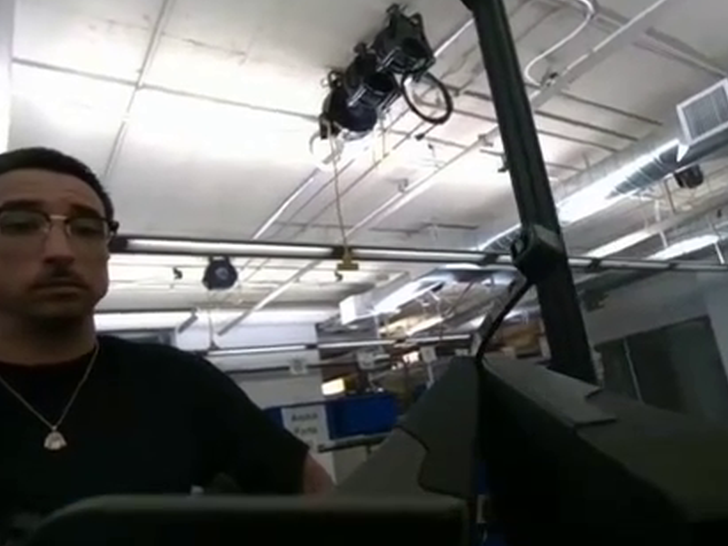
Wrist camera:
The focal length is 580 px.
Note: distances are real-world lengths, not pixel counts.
(1) How far is the point at (346,312) from the point at (85,87)?
Solution: 9.4 ft
(2) What's the length of the vector from the point at (57,431) to the point at (711,29)?
Solution: 11.9 ft
(3) Work out how far the point at (289,233) is from the camera's viewpoint.
Solution: 16.4 ft
